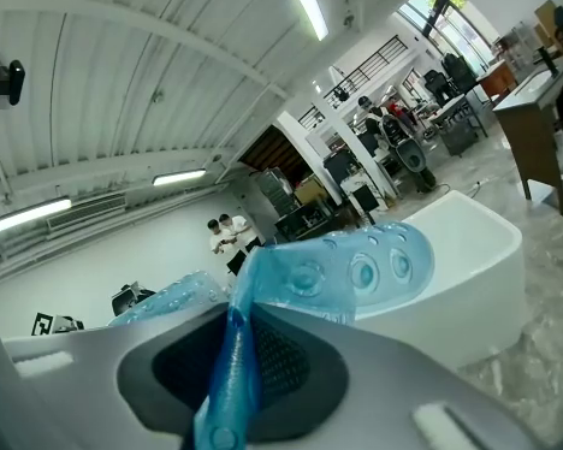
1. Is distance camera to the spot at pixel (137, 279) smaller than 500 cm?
yes
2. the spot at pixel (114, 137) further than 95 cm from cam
yes
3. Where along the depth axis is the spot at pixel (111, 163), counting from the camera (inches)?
60.1 in
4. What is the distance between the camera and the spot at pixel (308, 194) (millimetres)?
3715 mm
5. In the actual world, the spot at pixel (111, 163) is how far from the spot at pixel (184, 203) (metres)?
2.562 m
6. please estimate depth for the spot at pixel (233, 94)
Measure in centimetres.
226.4 cm
